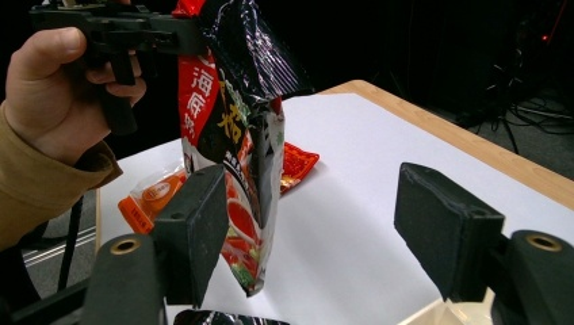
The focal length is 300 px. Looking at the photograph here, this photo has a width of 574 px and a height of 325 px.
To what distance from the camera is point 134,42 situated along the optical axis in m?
0.206

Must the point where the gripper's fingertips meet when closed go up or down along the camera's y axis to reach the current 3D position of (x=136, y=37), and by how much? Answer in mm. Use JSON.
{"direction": "up", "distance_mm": 94}

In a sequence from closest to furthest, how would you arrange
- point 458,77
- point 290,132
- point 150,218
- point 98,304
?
1. point 98,304
2. point 150,218
3. point 290,132
4. point 458,77

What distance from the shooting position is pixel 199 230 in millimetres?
72

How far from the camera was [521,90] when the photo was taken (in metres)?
1.638

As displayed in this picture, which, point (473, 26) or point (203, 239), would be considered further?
point (473, 26)

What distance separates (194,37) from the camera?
19.7cm

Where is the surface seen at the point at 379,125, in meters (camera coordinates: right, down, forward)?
(0.162, -0.064, 0.511)

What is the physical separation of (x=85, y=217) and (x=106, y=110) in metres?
1.366

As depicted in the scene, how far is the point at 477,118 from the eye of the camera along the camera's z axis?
5.040 ft

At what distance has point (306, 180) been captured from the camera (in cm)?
42.5

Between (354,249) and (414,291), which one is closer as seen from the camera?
(414,291)

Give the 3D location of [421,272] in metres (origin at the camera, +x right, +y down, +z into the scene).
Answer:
(0.137, 0.112, 0.297)

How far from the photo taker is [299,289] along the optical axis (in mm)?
300

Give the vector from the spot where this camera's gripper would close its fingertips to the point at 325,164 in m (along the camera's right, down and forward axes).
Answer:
(0.050, -0.003, 0.333)

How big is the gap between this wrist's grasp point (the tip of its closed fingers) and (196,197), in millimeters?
48

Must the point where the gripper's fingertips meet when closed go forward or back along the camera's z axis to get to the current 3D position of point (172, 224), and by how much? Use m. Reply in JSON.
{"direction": "back", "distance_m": 0.046}

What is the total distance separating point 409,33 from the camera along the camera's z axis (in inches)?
54.86

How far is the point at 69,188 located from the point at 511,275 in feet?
1.136

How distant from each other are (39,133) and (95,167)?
0.074m

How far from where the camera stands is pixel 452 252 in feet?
0.235

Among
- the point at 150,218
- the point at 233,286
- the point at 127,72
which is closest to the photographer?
the point at 127,72

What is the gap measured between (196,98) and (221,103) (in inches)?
1.30

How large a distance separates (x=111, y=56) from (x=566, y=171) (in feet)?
5.491

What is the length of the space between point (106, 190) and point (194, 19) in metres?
0.374

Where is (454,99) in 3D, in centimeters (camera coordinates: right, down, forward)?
(85.9, -32.2, 149.9)

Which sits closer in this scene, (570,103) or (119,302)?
(119,302)
